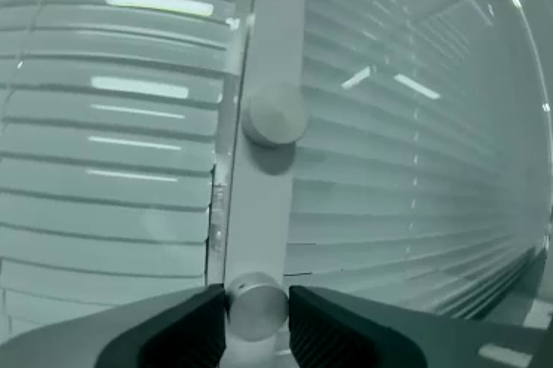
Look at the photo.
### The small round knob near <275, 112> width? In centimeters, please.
3.0 cm

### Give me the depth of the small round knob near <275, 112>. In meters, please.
0.101 m

